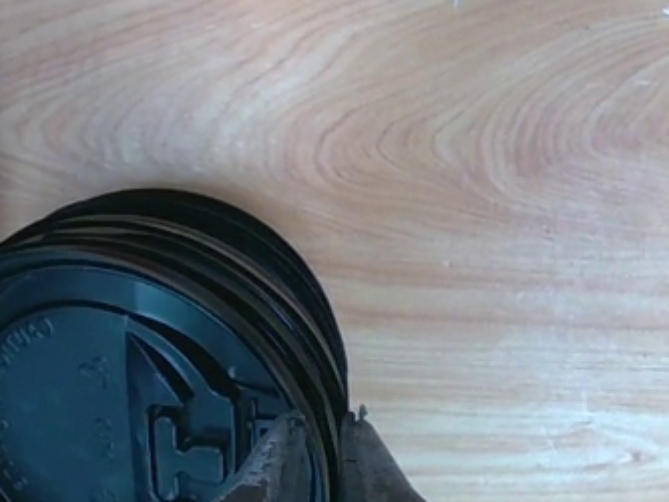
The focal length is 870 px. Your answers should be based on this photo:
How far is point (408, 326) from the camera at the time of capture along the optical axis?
0.234 m

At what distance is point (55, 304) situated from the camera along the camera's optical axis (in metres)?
0.154

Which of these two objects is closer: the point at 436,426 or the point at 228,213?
the point at 228,213

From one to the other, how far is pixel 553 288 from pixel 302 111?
81 mm

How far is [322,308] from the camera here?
0.220m

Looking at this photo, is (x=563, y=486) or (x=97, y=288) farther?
(x=563, y=486)

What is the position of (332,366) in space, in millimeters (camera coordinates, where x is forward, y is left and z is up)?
(205, 1, -28)

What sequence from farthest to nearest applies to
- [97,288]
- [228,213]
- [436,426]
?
1. [436,426]
2. [228,213]
3. [97,288]

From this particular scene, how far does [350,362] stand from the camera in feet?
0.770

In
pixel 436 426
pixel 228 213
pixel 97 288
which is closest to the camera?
pixel 97 288

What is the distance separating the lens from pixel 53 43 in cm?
22.4

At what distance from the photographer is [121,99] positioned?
0.742ft

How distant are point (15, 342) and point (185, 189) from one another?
80 millimetres

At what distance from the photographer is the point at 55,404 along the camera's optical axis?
0.162 meters

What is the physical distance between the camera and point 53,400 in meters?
0.162

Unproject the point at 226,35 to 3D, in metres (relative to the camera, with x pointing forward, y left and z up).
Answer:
(0.225, 0.027, 0.054)

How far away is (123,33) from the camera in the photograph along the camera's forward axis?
0.736 feet

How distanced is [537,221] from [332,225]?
2.12 inches

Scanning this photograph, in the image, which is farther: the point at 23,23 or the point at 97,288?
the point at 23,23

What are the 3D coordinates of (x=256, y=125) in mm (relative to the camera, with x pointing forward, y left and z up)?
(227, 20, 32)

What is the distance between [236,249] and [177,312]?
1.17 inches

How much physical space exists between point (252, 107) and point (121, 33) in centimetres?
3.7

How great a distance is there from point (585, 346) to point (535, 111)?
6.4 cm
